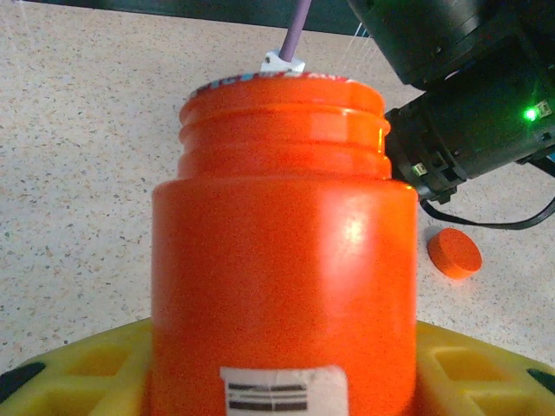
In the comparison between the cap seen at (x=453, y=253) and the surface at (x=106, y=300), the closer to the camera is the surface at (x=106, y=300).
The distance between the lens and the uncapped orange pill bottle seen at (x=282, y=261) is five centimetres.
Of the pair the surface at (x=100, y=311) and the surface at (x=103, y=31), the one farther out is the surface at (x=103, y=31).
The distance from the camera to the surface at (x=532, y=267) is thirty-nine centimetres.
Checking the surface at (x=342, y=107) against the surface at (x=25, y=68), the one with less depth is the surface at (x=342, y=107).
Relative to the camera, the surface at (x=282, y=283) sits at a depth of five centimetres.
The distance from the cap seen at (x=453, y=253) to the uncapped orange pill bottle seen at (x=282, y=261) is thirty-three centimetres.
